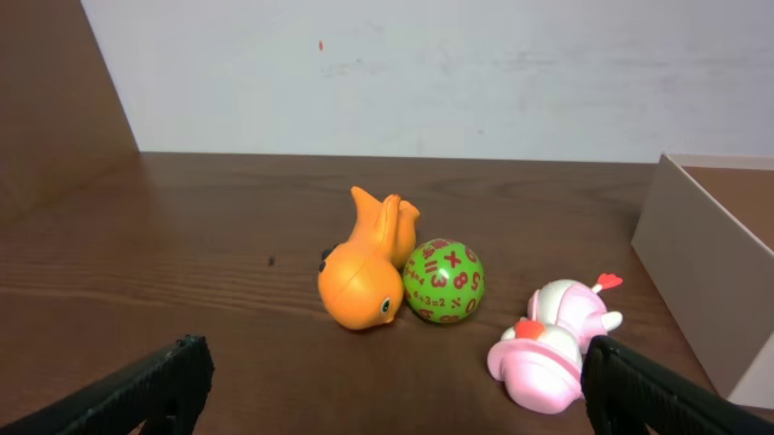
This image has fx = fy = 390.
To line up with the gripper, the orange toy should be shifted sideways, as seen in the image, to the right.
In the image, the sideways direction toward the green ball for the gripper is right.
